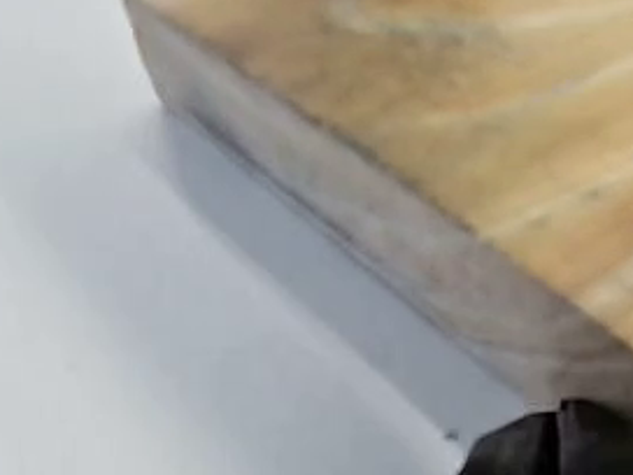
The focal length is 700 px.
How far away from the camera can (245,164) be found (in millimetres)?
173

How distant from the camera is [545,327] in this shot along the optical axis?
0.089 meters

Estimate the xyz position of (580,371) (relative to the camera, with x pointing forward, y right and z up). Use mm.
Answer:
(86, 33, -16)

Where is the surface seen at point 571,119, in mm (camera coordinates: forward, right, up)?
(112, 40, 19)

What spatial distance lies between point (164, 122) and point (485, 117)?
99 millimetres

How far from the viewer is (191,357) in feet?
0.429

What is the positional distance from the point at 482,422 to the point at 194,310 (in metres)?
0.058

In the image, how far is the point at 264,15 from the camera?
0.506 feet

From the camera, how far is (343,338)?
13.0 cm

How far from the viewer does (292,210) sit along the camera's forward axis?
162 mm

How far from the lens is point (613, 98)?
0.379ft

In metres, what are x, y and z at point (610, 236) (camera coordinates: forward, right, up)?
(0.090, 0.038, 0.001)

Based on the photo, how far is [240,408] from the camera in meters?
0.120

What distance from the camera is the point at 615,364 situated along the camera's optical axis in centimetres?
7.9

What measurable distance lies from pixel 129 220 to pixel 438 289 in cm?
7.4

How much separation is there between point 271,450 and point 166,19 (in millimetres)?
88

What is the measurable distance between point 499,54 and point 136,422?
0.088m
